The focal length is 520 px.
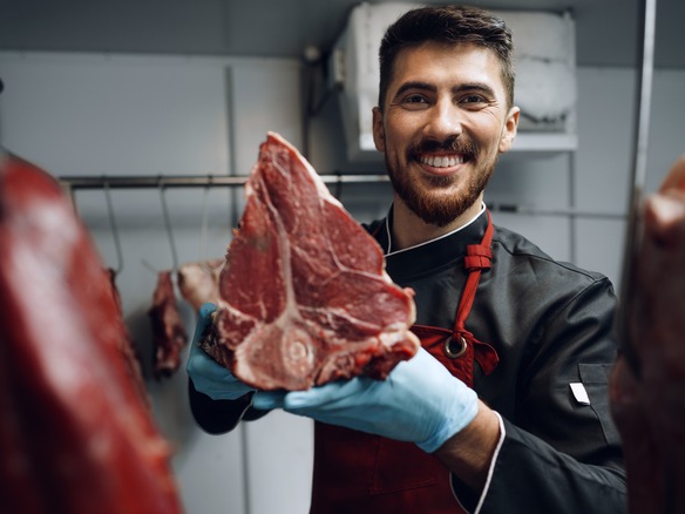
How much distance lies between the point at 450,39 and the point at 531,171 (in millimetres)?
1742

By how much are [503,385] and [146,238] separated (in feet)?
6.16

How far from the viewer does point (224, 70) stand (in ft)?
8.78

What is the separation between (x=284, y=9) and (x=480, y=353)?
1.66m

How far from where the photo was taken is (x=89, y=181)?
2260 millimetres

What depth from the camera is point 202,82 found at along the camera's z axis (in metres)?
2.65

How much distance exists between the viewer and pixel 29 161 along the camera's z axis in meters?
2.44

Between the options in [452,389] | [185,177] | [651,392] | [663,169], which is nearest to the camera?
[651,392]

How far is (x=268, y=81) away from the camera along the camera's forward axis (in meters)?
2.70

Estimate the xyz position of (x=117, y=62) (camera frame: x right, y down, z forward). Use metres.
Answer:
(-1.12, -0.97, 2.57)

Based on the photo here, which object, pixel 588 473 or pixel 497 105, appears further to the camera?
pixel 497 105

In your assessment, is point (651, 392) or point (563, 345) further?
point (563, 345)

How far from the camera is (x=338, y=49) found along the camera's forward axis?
2.40m

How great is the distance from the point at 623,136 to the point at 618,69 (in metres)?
0.39

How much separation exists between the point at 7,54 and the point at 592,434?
9.38 ft

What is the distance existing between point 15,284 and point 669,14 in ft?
9.87

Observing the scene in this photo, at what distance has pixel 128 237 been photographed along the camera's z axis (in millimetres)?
2557

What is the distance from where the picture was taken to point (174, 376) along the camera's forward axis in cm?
259

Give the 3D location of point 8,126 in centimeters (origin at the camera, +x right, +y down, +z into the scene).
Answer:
(-161, -63, 247)

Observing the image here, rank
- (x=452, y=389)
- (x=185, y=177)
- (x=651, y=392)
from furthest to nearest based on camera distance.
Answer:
(x=185, y=177)
(x=452, y=389)
(x=651, y=392)

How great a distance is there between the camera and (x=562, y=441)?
1284mm

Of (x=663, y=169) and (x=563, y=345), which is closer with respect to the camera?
(x=563, y=345)

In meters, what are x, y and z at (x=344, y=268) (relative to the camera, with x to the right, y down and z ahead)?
(0.00, 0.02, 0.94)
